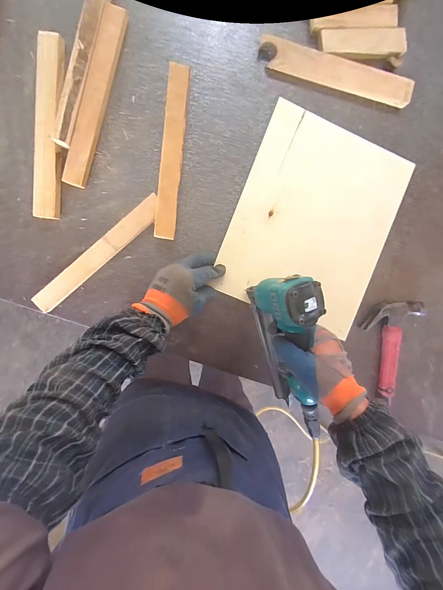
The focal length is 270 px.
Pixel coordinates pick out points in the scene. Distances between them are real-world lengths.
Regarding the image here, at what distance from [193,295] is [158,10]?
48.9 cm

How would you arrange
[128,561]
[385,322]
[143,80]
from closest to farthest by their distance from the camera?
[128,561] → [143,80] → [385,322]

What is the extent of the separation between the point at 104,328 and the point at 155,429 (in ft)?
0.773

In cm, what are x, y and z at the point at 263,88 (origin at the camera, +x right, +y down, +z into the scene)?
(7.6, -37.4, 48.7)

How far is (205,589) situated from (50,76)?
0.677 meters

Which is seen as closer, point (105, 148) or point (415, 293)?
point (105, 148)

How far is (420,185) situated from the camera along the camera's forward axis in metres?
0.534

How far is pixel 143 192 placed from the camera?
0.478 metres

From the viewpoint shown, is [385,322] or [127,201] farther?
[385,322]

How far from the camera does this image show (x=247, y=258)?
498 mm

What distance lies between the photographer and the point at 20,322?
4.042 ft

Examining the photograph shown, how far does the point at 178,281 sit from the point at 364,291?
1.176 feet

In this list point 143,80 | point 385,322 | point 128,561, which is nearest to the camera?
point 128,561

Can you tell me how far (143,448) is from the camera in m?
0.451

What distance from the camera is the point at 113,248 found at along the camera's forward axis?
18.82 inches

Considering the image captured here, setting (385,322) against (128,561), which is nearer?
(128,561)

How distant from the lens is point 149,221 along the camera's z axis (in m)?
0.482

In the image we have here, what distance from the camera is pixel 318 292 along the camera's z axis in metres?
0.340

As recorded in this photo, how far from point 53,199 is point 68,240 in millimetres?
70

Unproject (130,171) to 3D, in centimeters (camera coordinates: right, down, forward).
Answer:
(-16.0, -21.8, 47.4)

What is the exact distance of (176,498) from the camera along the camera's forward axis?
0.300 m

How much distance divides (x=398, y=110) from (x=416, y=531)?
0.661 meters

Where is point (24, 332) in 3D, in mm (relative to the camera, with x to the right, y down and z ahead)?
(-900, 173, 1234)
